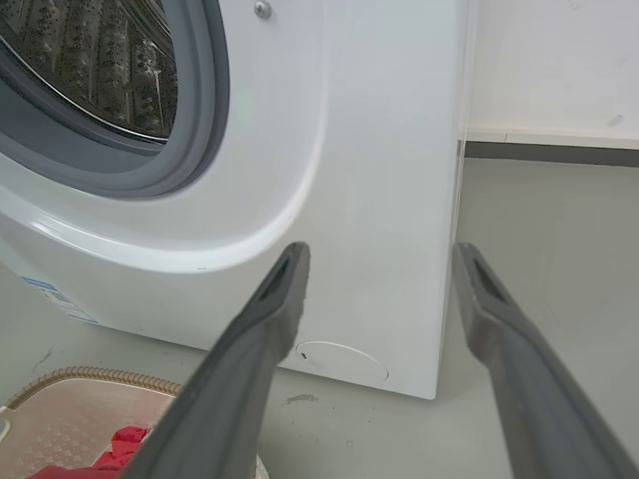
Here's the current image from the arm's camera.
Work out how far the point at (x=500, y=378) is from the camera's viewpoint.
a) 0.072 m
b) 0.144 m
a) 0.072 m
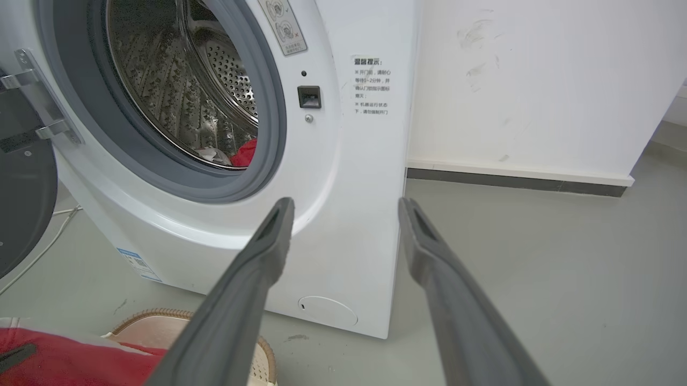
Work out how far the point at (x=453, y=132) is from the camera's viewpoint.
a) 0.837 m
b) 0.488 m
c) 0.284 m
a) 0.837 m
